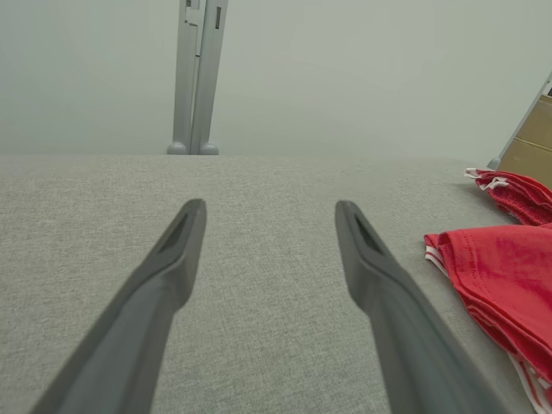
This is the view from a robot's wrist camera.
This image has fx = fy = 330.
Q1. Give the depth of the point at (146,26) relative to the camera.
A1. I'd say 51.6 centimeters.

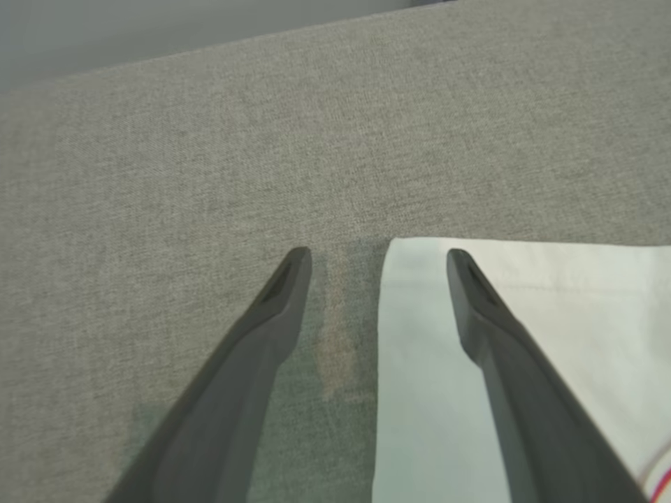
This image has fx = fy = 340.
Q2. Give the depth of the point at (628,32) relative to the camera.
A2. I'd say 14.7 centimeters.

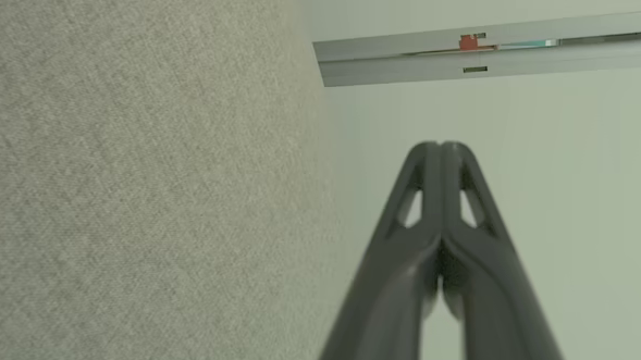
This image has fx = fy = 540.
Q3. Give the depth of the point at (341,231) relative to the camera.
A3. I'd say 46.3 centimeters.

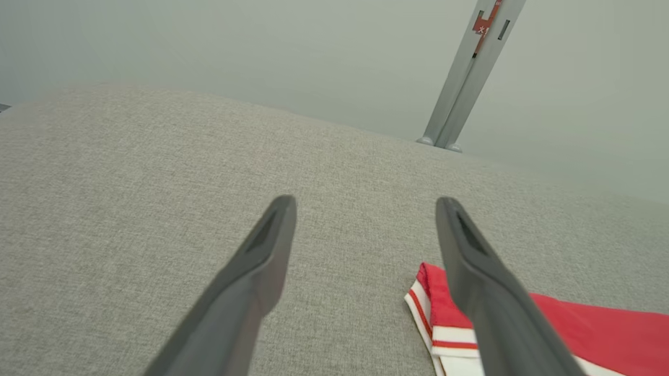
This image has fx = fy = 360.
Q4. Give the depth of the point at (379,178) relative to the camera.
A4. I'd say 34.3 centimeters.

